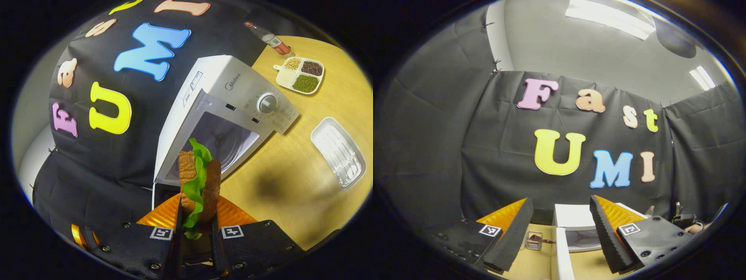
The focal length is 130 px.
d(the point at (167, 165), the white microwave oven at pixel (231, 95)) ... 25.3cm
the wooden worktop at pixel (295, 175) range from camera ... 19.2cm
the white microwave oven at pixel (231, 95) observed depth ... 17.5cm
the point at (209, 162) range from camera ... 11.6cm
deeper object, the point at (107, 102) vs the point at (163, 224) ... the point at (107, 102)
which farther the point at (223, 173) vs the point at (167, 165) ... the point at (223, 173)
